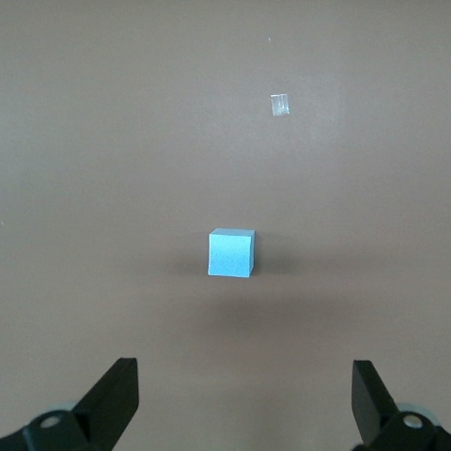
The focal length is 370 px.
Question: Which direction along each gripper axis, and how far, to get the fingertips on the blue block located at (230, 244)? Report lengths in centimetres.
Answer: 4.5 cm to the left, then 1.0 cm up, then 35.1 cm forward.

